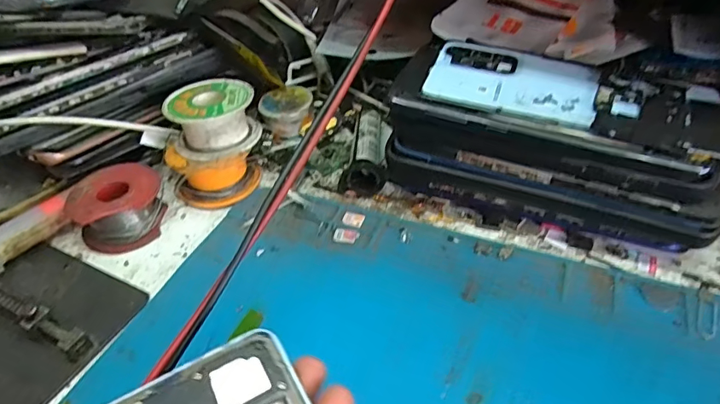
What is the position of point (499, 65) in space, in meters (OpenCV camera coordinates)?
(0.079, -0.078, 0.281)

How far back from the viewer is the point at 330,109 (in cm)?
23.7

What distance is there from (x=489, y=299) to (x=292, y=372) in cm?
11.9

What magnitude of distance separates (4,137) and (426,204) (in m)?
0.258

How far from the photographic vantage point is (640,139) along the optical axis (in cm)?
22.8

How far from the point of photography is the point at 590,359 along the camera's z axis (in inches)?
8.64

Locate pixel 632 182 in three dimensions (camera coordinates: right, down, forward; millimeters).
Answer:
(129, -9, 234)

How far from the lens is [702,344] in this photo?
0.734 feet

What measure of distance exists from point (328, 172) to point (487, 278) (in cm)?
13.2

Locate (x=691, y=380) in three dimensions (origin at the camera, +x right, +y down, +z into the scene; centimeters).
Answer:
(14.1, 7.6, 21.1)

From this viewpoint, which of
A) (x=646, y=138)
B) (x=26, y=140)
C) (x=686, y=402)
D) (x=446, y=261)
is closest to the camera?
(x=686, y=402)

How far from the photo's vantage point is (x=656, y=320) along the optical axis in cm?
23.4

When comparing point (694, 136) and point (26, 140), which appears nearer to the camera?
point (694, 136)

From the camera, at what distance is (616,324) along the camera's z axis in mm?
233

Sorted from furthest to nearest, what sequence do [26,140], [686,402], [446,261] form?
[26,140]
[446,261]
[686,402]

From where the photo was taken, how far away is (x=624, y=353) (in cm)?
22.2

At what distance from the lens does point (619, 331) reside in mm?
230

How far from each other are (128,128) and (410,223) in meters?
0.194

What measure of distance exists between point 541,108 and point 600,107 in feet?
0.097

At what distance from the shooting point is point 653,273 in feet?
0.842

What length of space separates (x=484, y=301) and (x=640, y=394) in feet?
0.245

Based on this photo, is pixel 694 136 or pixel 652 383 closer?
pixel 652 383

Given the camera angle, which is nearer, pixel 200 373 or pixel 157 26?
pixel 200 373
